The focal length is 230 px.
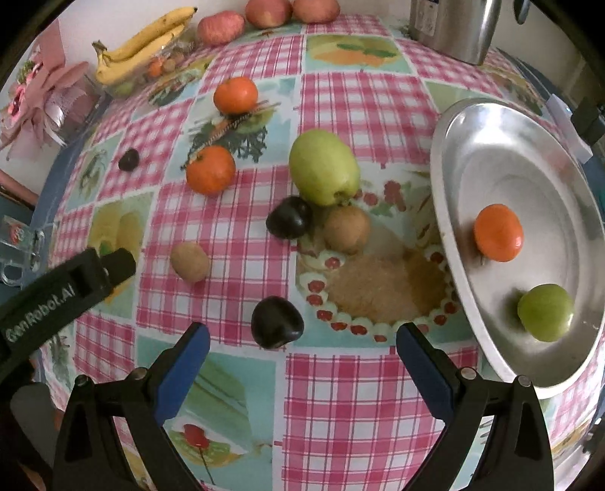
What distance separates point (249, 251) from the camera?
0.478 feet

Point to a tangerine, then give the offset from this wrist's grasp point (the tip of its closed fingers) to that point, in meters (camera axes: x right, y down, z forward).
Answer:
[498,233], offset (0.112, -0.052, -0.032)

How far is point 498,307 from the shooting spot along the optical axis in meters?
0.110

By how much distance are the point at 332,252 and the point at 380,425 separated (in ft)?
0.364

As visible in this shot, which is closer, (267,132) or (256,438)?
(256,438)

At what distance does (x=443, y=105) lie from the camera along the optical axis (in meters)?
0.150

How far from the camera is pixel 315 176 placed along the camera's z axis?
4.57 inches

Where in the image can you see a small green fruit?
(546,312)

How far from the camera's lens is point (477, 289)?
4.51 inches

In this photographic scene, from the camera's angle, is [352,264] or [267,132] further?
[267,132]

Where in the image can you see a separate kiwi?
[190, 262]

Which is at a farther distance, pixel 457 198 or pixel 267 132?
pixel 267 132

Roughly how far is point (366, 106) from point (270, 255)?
14.8 cm

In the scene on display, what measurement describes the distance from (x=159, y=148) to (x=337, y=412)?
27.7 cm

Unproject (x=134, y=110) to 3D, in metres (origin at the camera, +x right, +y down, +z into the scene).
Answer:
(-0.251, -0.225, 0.225)

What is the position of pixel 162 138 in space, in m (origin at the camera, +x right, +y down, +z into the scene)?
(-0.150, -0.131, 0.192)

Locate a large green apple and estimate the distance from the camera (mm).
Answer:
(324,167), 114 mm

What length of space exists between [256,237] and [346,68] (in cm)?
19.9

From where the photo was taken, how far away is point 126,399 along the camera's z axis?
0.156ft

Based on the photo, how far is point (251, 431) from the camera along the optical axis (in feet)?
0.379

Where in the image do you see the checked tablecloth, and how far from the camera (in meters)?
(359,396), 0.115 meters

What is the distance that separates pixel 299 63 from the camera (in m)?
0.185
